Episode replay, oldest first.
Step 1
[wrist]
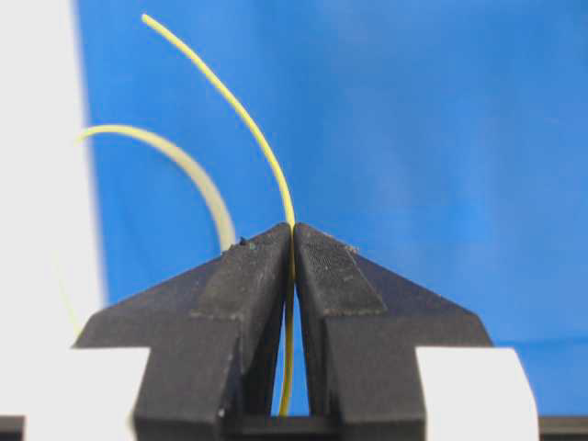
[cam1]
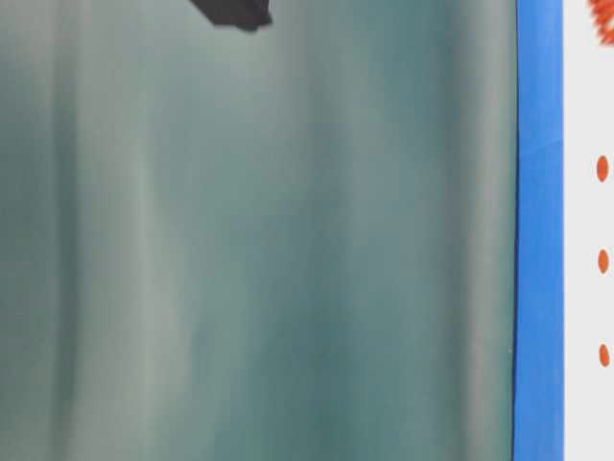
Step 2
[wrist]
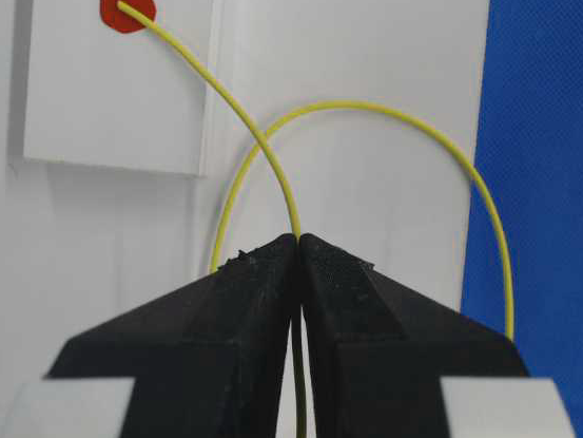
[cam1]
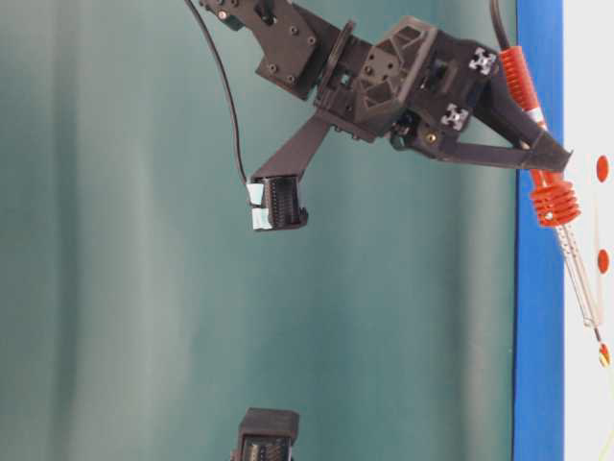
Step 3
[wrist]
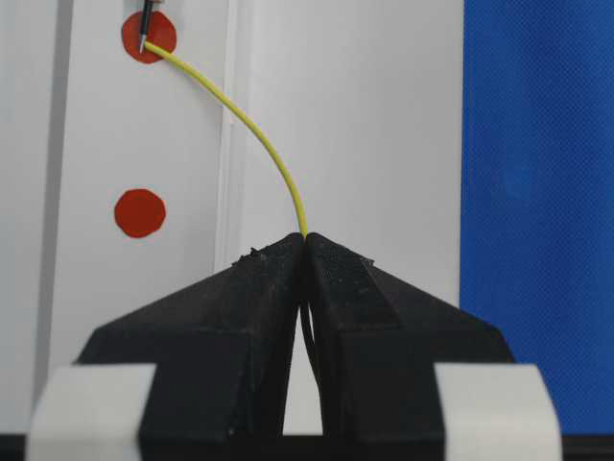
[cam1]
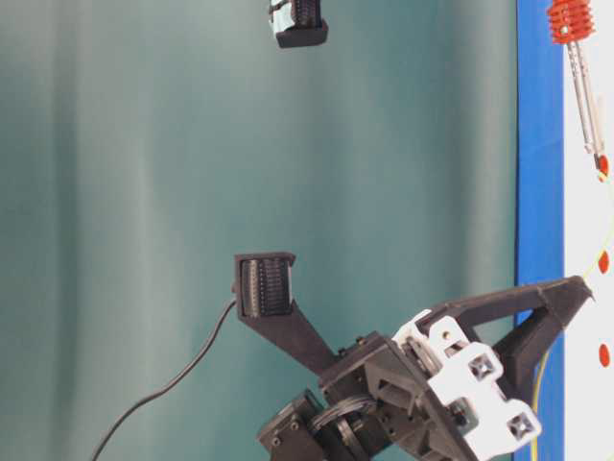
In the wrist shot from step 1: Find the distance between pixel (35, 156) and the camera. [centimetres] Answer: roughly 25.1 cm
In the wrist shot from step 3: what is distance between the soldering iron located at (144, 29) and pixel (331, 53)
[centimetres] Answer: roughly 6.6 cm
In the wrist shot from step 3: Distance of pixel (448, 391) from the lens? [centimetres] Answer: roughly 6.5 cm
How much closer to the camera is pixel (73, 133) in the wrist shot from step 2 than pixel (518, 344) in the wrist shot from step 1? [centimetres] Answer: 8.5 cm
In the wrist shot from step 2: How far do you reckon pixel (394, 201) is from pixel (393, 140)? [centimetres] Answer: roughly 2.0 cm
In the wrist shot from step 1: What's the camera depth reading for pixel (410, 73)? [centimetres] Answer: roughly 28.3 cm
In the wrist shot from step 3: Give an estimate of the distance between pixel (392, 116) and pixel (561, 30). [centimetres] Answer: roughly 7.0 cm
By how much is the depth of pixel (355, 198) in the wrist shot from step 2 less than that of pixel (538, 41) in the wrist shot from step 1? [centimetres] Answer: 7.0 cm
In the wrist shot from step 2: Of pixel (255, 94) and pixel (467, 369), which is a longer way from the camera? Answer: pixel (255, 94)
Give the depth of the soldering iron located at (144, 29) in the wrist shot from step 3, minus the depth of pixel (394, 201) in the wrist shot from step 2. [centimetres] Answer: -2.9 cm
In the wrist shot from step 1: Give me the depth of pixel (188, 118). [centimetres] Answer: roughly 26.6 cm
